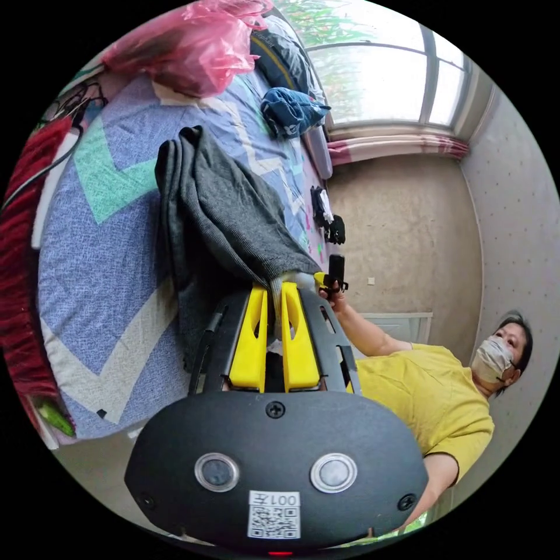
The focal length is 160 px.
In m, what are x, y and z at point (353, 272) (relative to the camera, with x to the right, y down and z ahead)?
(1.260, -0.210, 2.704)

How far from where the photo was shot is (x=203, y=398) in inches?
1.87

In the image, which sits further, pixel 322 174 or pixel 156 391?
pixel 322 174

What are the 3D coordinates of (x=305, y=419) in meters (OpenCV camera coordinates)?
(0.008, 0.045, 0.043)

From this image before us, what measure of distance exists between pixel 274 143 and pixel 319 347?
2.904ft

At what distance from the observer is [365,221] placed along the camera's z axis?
2505mm

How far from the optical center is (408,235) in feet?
7.422

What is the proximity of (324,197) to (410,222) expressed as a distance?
6.543 ft

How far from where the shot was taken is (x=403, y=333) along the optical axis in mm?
2388

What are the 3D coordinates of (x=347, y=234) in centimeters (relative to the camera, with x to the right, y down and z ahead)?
(114.9, -86.4, 263.9)

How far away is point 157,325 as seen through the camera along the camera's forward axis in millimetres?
196

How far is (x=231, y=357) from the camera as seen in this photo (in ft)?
0.227

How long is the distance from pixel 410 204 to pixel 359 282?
1.741 meters

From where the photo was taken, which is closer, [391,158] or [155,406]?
[155,406]

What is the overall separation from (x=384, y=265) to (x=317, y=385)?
9.818ft

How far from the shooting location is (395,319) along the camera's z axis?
243.5cm

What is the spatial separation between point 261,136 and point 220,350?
2.541 feet

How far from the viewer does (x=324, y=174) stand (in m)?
2.138

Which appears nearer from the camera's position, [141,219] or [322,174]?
[141,219]

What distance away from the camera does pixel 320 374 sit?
6.5cm

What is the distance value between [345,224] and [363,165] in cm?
125.3
